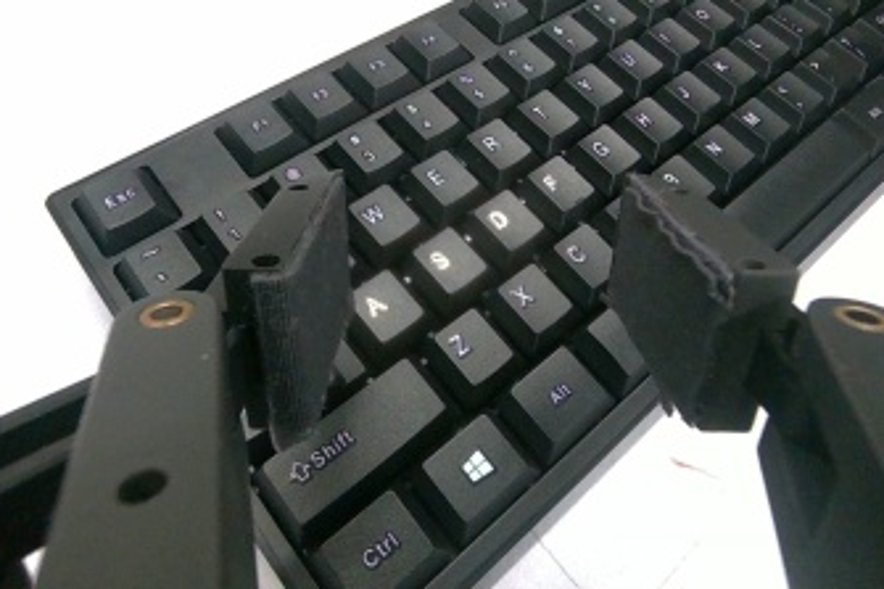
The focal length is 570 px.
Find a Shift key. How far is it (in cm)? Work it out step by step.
Pixel: (317, 479)
Endpoints: (275, 513), (434, 394)
Apparent size = √((434 - 275)² + (513 - 394)²) = 199 px
Physical size ≈ 3.8 cm
Distance = focal length × physical size / apparent size = 570 × 3.8 / 199 = 10.9 cm
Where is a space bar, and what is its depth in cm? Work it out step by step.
Pixel: (787, 196)
Endpoints: (783, 160), (823, 205)
Apparent size = √((823 - 783)² + (205 - 160)²) = 60 px
Physical size ≈ 1.6 cm
Distance = focal length × physical size / apparent size = 570 × 1.6 / 60 = 15.2 cm
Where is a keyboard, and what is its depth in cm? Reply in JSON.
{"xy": [748, 77], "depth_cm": 17.3}
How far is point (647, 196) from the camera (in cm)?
9.0
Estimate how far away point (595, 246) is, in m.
0.14
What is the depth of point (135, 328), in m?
0.07
